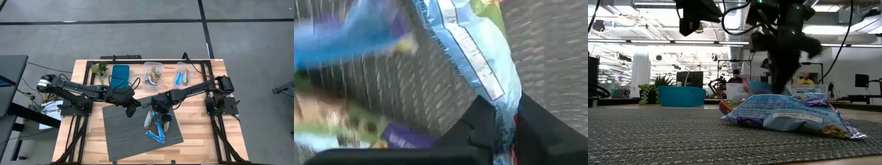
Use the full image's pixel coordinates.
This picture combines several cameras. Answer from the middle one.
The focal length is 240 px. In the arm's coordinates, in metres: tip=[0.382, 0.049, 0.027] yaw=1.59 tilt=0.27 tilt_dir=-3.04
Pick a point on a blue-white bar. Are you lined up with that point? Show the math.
Blue-white bar: at (461, 42)
Going straight down, the gripper lands at: (496, 82)
Gap right in the image ≈ -0.014 m
Gap up in the image ≈ 0.026 m
Image right, in the arm's axes = (cos(yaw), sin(yaw)) = (cos(1.59), sin(1.59)) = (-0.019, 1.000)
Image up, in the arm's axes = (-sin(yaw), cos(yaw)) = (-1.000, -0.019)
Move = gap right × image right + gap up × image up = -0.014 × (-0.019, 1.000) + 0.026 × (-1.000, -0.019) = (-0.026, -0.014) m
Goal = tip + move = (0.382, 0.049) + (-0.026, -0.014) = (0.356, 0.035) m
Length of the move = √((-0.026)² + (-0.014)²) = 0.030 m
Lined up (within 0.02 m)? 0.030 ≥ 0.02, so no
